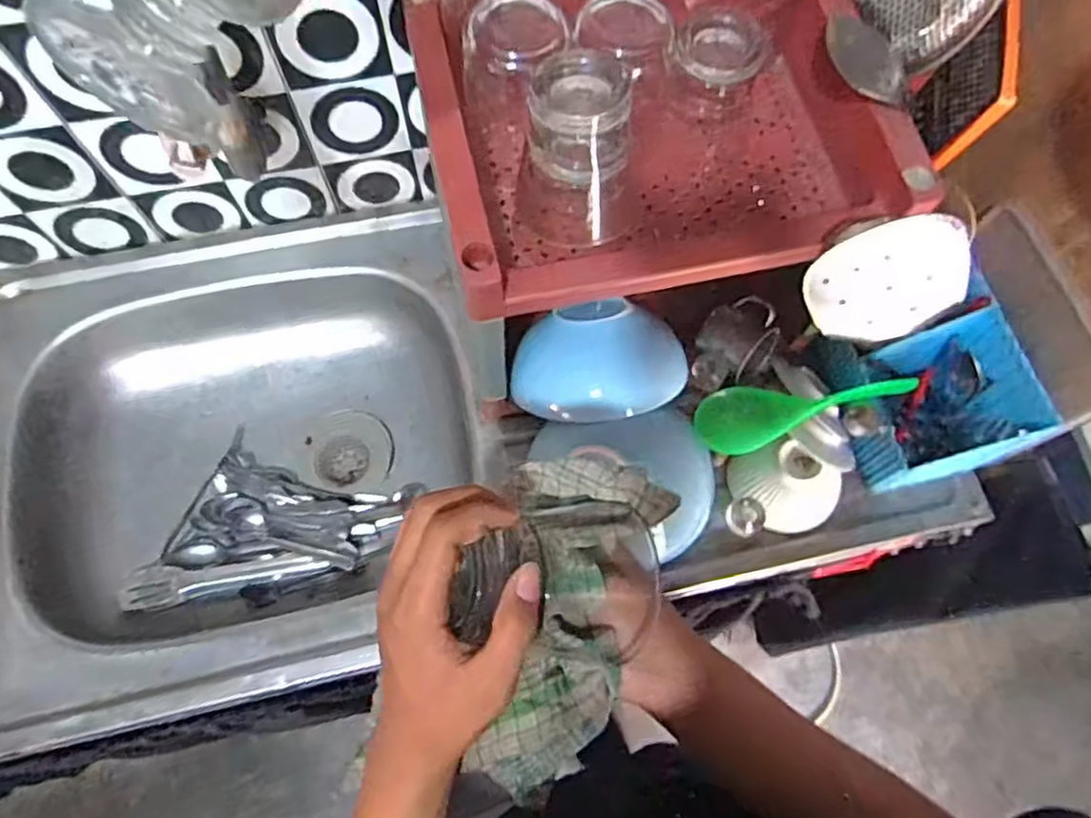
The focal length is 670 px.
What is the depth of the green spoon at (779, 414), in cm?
62.8
